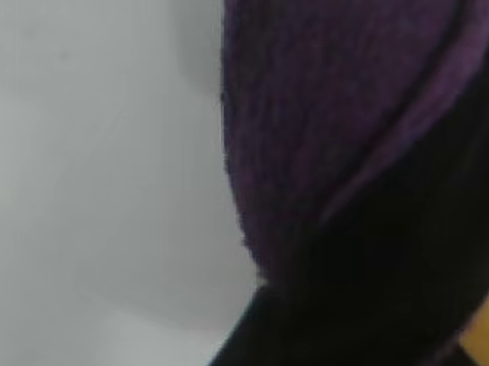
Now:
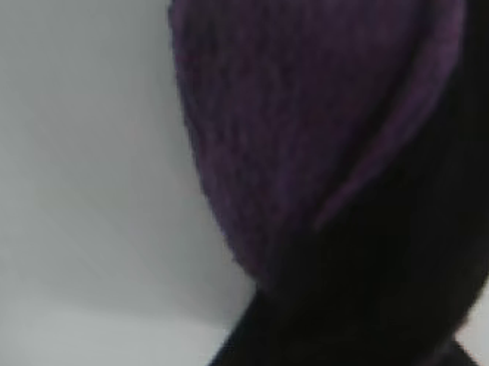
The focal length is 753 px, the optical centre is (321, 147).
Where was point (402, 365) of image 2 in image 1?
on the gripper
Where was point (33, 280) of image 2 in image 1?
out of view
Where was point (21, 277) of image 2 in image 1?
out of view
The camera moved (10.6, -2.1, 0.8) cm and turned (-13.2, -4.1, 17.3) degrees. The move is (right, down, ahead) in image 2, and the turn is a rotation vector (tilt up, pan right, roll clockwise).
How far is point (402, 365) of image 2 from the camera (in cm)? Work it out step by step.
Same point in image 1: it moves with the camera, so can't triangulate
Estimated depth ≈ 9.2 cm
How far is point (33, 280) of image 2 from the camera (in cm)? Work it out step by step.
Same point in image 1: out of view, so can't triangulate
Estimated depth ≈ 14.8 cm
